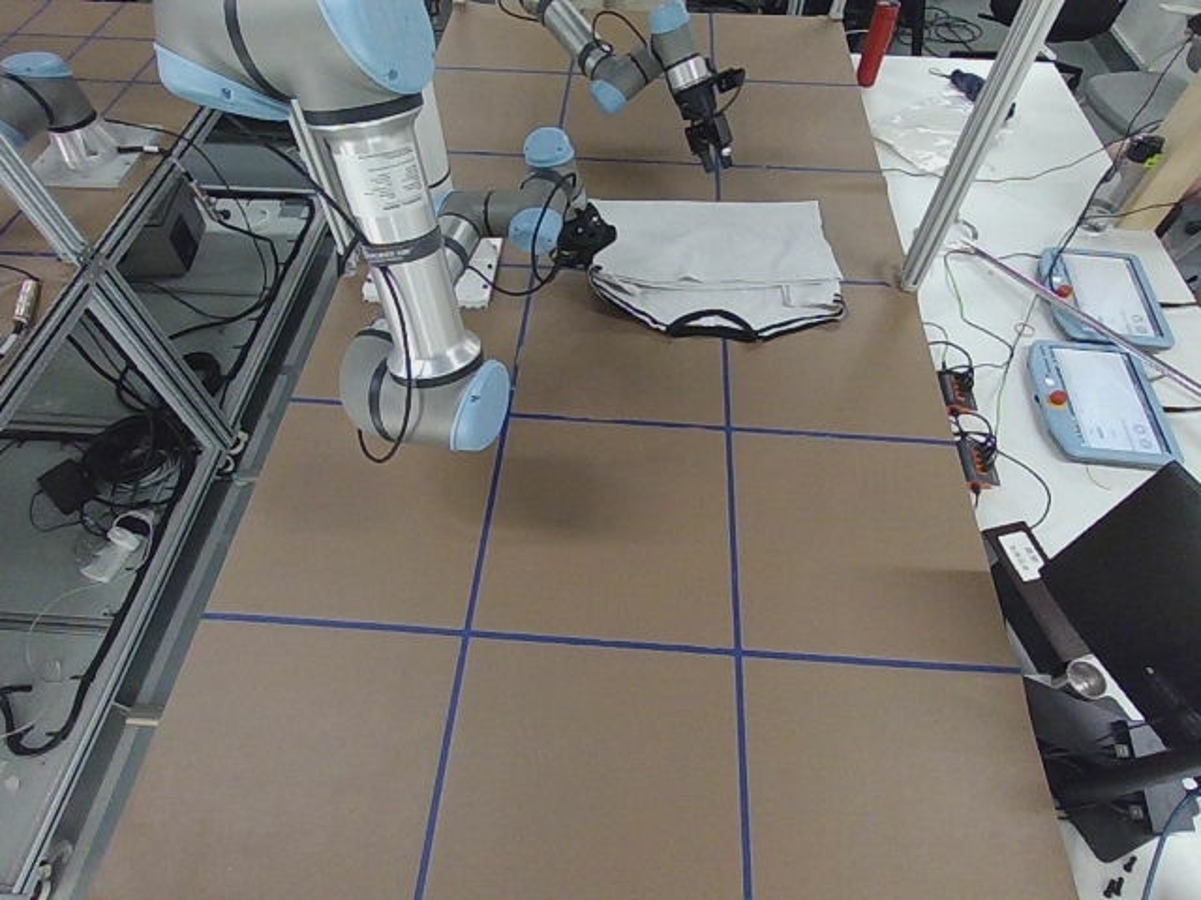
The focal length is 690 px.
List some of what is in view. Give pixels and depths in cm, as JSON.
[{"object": "steel cup", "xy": [1087, 675], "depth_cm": 105.5}, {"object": "clear plastic sheet", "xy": [927, 126], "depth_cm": 197.2}, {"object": "red cylinder bottle", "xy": [881, 32], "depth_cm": 198.1}, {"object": "black laptop", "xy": [1130, 585], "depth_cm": 86.6}, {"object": "aluminium frame post", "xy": [1031, 30], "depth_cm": 101.3}]
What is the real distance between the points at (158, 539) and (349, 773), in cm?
129.9
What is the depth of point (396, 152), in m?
0.680
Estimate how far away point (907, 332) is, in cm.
137.9
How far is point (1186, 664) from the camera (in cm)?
82.4
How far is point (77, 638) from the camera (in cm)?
175.4
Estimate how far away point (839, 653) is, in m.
1.007
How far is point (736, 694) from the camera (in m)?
0.973
